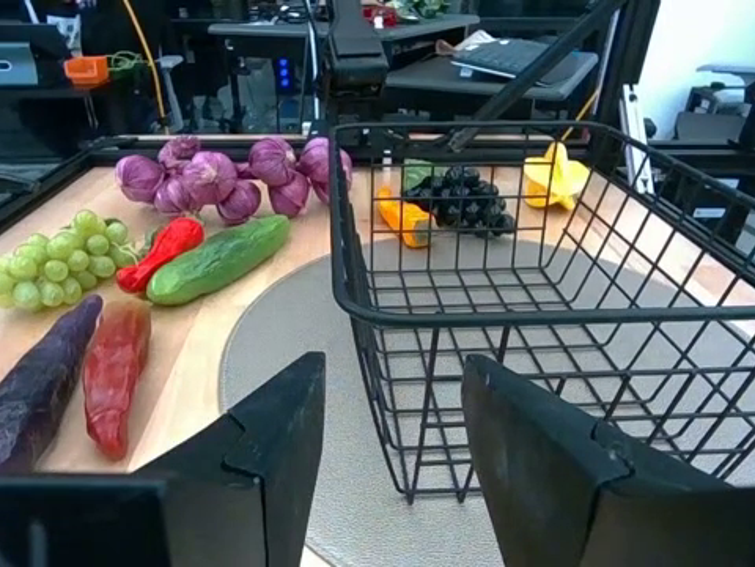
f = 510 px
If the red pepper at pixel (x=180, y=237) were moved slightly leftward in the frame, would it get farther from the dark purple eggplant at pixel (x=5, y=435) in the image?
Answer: No.
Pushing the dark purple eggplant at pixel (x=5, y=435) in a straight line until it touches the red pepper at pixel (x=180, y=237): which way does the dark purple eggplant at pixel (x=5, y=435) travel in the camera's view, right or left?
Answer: Right.
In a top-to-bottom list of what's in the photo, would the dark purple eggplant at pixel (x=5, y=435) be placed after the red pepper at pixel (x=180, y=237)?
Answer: Yes.
